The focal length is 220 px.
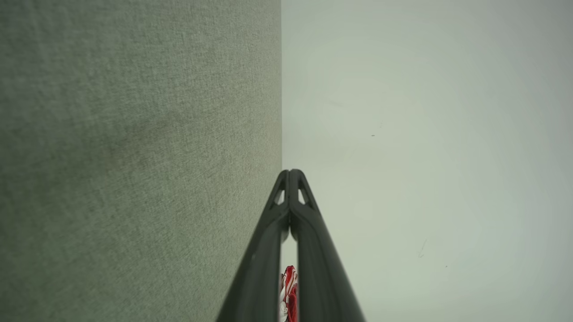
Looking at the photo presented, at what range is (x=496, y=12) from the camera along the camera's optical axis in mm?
340

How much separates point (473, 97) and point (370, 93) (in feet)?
0.56

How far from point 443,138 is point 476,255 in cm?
28.1

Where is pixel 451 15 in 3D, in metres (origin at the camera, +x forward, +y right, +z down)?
(0.344, 0.275, -0.231)

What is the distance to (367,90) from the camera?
389mm

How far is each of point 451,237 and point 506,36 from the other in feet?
1.26

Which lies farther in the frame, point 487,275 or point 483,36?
point 487,275

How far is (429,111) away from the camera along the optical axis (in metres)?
0.37

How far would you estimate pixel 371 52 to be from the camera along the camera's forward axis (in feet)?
1.23

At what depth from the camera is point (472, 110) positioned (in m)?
0.36

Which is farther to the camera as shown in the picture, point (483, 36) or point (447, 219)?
point (447, 219)

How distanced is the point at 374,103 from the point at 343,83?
6.5cm

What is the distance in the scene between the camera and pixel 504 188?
1.304 feet

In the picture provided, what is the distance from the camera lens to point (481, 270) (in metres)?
0.45

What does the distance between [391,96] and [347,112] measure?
0.08 metres

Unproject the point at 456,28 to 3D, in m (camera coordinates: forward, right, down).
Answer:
(0.342, 0.282, -0.208)

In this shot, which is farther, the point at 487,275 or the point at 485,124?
the point at 487,275

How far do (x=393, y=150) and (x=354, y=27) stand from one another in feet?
0.77

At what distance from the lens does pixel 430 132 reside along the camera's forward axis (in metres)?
0.38

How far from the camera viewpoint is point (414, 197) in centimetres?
42.6

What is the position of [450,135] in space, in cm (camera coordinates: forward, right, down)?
(37.8, 29.3, -3.4)
